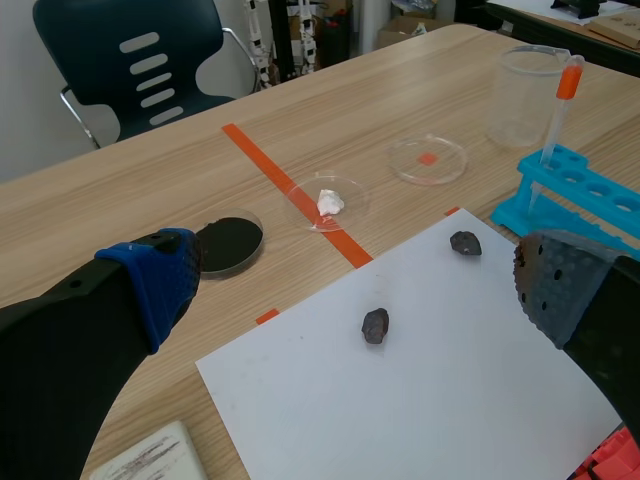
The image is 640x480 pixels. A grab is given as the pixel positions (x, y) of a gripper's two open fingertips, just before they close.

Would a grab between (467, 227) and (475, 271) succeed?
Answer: Yes

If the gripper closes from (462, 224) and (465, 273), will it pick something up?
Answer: Yes

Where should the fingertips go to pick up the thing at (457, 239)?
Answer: [[462, 228], [468, 269]]

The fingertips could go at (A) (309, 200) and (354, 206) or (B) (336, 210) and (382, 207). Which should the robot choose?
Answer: A

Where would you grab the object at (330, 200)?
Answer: [[308, 207], [353, 204]]

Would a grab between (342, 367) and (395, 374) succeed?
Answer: No

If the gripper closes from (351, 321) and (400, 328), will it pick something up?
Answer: Yes

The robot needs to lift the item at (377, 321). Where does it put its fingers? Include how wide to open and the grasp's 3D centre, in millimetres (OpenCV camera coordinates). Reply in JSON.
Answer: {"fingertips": [[350, 323], [400, 333]], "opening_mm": 40, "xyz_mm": [42, 66, 318]}

